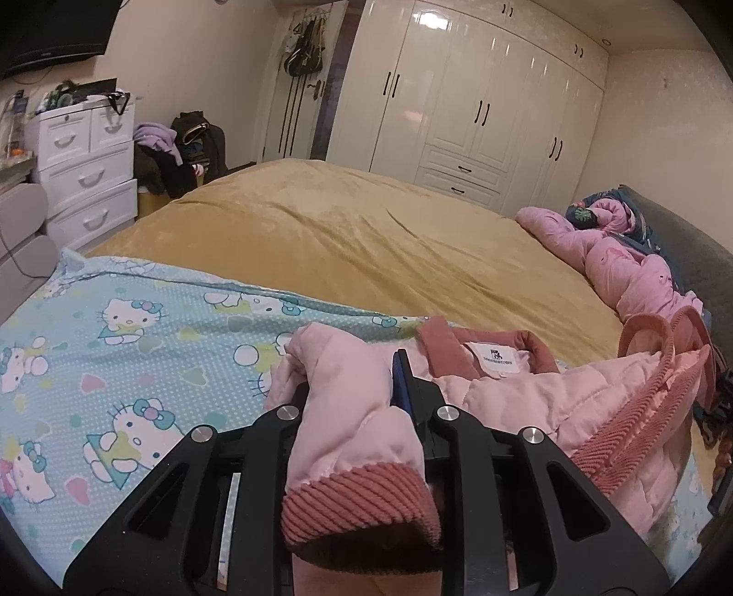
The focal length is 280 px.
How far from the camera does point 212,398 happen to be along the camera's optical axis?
242 millimetres

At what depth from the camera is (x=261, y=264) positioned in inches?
18.02

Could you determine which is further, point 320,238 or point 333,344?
point 320,238

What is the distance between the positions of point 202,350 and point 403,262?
43.1 cm

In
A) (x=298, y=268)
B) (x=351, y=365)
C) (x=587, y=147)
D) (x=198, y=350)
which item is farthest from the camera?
(x=587, y=147)

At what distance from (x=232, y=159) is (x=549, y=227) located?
2.742 m

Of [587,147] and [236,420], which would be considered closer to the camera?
[236,420]

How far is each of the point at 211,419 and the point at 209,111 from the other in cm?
245.1

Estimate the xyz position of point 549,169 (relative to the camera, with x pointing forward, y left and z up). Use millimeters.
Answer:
(2035, -1704, 1136)

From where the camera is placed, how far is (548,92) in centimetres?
163.2

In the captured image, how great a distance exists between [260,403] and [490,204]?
2.578 meters

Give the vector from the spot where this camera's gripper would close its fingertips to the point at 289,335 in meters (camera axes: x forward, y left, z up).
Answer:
(0.211, 0.096, -0.020)

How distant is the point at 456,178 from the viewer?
2233mm

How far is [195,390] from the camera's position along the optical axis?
0.242 m

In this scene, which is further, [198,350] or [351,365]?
[198,350]

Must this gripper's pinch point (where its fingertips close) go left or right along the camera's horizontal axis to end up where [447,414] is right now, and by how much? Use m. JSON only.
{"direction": "right", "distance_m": 0.025}

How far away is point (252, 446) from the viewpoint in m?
0.063

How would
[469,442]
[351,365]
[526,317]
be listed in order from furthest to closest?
[526,317] → [351,365] → [469,442]

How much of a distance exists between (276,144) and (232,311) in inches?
112.77

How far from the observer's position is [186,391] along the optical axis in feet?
0.773

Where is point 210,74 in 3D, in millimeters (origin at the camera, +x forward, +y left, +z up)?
(1451, 1219, 1691)

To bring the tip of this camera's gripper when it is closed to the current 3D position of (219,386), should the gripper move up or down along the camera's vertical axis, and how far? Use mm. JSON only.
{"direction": "down", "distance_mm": 65}

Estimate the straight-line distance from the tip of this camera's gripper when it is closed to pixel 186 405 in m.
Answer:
0.217

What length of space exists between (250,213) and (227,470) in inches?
25.43

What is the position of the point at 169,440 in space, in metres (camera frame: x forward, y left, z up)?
(0.187, 0.182, -0.138)

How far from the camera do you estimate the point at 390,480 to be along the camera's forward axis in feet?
0.175

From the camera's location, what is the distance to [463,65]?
166.2cm
